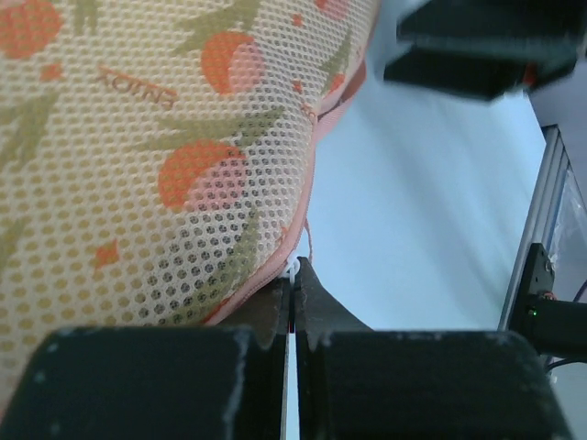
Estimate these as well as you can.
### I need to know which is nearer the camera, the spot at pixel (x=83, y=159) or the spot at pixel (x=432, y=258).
Checking the spot at pixel (x=83, y=159) against the spot at pixel (x=432, y=258), the one with less depth is the spot at pixel (x=83, y=159).

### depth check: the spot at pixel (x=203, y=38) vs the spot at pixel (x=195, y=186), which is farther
Between the spot at pixel (x=203, y=38) and the spot at pixel (x=195, y=186), the greater distance from the camera belongs to the spot at pixel (x=203, y=38).

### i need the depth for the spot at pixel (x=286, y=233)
The spot at pixel (x=286, y=233) lies at roughly 0.112 m from the camera.

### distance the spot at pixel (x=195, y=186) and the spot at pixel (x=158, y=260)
The 3D distance between the spot at pixel (x=195, y=186) and the spot at pixel (x=158, y=260) comes to 0.024 m.

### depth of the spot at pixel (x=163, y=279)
The photo places the spot at pixel (x=163, y=279) at a depth of 0.095 m.

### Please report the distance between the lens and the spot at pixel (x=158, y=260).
The camera's distance to the spot at pixel (x=158, y=260) comes out to 0.096 m.

